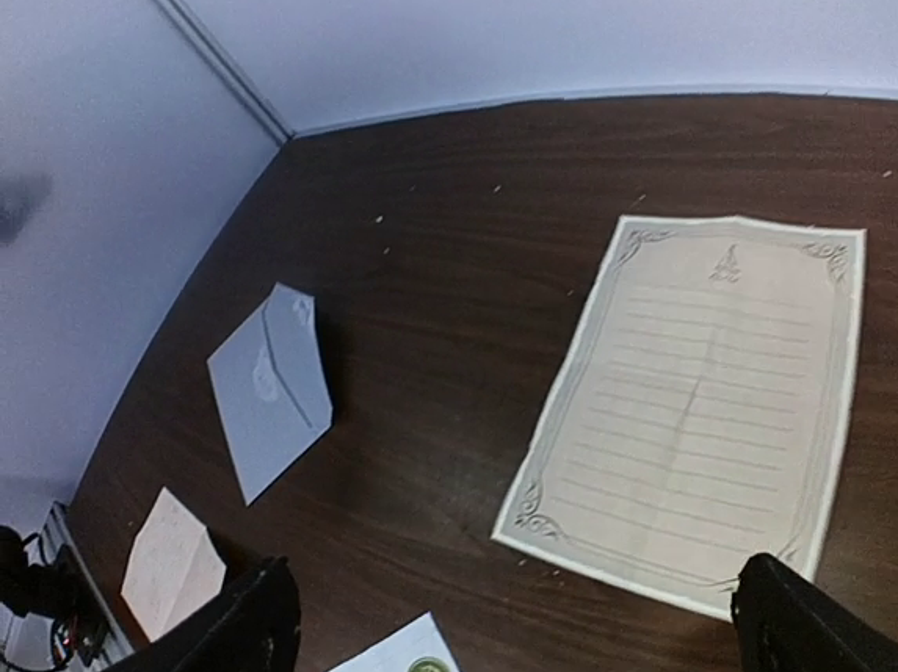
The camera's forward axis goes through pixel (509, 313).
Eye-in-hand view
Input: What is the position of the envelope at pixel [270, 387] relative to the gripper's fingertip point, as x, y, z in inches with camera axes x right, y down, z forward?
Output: (-9.0, 0.7, 14.8)
